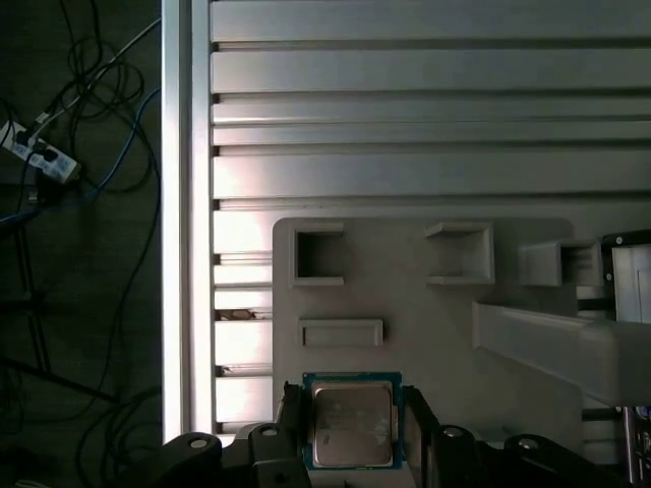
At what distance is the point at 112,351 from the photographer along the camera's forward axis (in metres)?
1.109

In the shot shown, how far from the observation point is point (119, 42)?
115.0 cm

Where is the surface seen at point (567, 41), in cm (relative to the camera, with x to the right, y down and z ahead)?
(18.5, -16.0, 30.4)

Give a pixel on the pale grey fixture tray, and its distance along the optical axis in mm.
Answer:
(427, 305), 284 mm

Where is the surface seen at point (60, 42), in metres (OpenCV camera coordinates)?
(-0.764, -0.598, 1.147)

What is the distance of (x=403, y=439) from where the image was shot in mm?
147

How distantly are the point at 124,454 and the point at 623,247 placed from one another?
125.8 centimetres

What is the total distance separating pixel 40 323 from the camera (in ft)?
3.608

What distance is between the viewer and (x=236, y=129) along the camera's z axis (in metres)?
0.295

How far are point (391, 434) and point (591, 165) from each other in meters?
0.266

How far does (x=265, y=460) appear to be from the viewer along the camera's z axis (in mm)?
95

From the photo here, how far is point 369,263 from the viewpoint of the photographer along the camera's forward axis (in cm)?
28.4

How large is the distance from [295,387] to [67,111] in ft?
4.291

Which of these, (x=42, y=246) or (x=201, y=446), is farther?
(x=42, y=246)

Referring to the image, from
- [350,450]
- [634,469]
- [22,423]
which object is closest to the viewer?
[350,450]

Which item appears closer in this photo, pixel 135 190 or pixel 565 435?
pixel 565 435

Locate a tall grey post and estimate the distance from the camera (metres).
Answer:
[558, 341], 0.178 metres

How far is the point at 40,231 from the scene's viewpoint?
1.119 m

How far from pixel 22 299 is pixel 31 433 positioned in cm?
37.0

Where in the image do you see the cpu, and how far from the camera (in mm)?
(351,425), 148 mm
